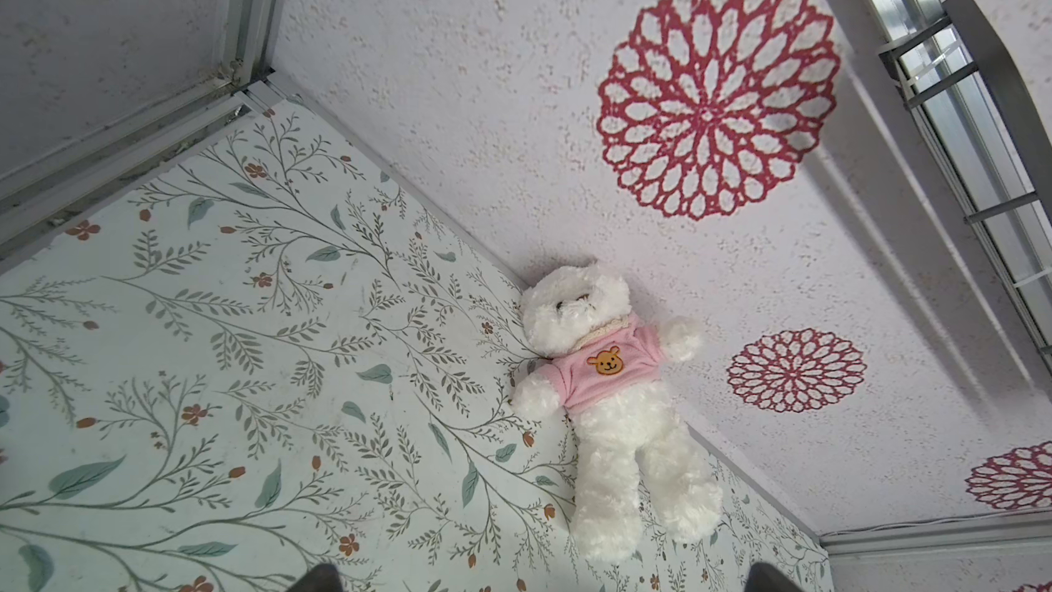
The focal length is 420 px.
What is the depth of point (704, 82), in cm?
37.7
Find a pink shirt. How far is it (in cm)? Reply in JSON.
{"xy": [618, 361], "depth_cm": 46.1}
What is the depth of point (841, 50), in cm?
33.9
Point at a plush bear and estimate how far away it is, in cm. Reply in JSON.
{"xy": [585, 327], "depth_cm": 46.1}
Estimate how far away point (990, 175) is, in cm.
33.6
